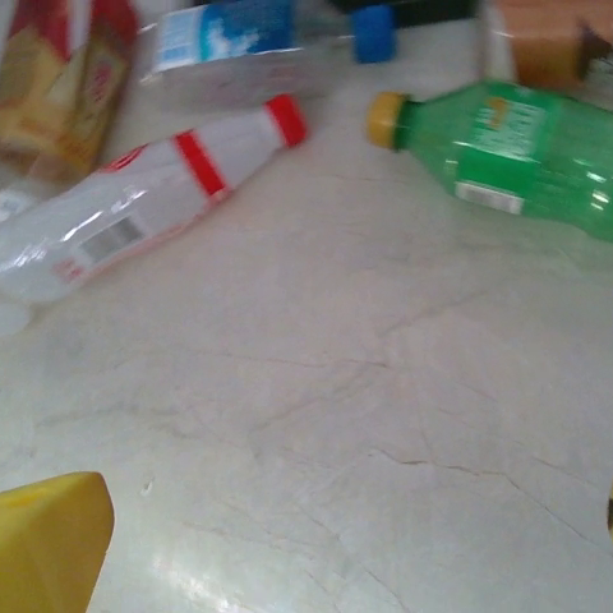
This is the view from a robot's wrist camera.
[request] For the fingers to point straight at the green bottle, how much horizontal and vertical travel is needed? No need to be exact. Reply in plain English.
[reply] The gripper is lined up with the green bottle once it moves 9 centimeters to the right and 3 centimeters up.
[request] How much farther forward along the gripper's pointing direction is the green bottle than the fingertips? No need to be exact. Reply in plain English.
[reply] The forward offset of the green bottle from the gripper's fingertips along the gripper's pointing direction is 17 centimeters.
